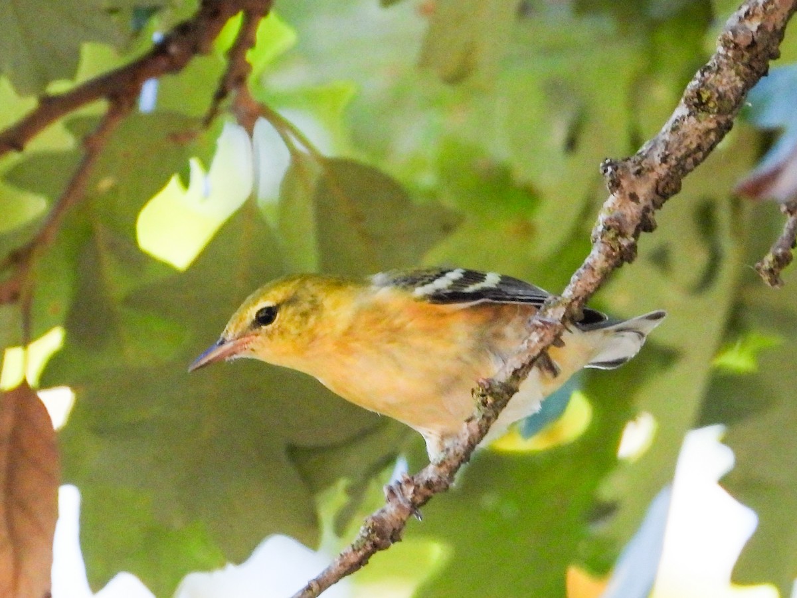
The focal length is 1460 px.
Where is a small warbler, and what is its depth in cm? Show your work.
Pixel: (418, 341)
Edges: (224, 331), (635, 354)
Span in pixels = sqrt((635 - 224)^2 + (354 - 331)^2) = 412 px
Actual span: about 10.4 cm
Depth = focal length * actual span / span in pixels = 1460 * 10.4 / 412 = 36.9 cm
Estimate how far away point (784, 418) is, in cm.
37.9
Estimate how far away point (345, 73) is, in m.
0.441
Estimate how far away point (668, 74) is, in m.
0.397
